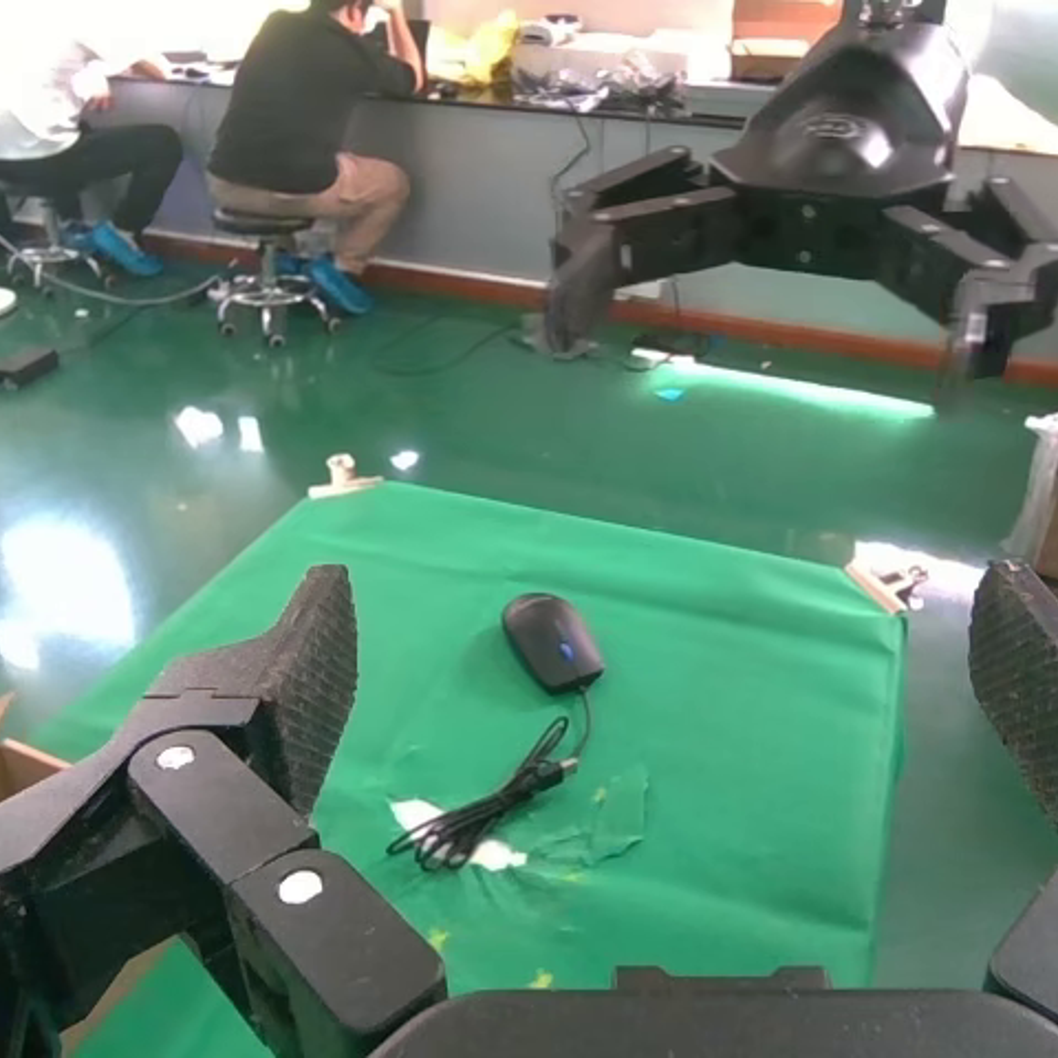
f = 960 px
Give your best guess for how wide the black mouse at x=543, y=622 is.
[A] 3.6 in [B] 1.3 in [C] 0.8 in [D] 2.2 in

[D] 2.2 in

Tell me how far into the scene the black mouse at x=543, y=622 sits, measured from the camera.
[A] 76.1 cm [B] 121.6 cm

[A] 76.1 cm

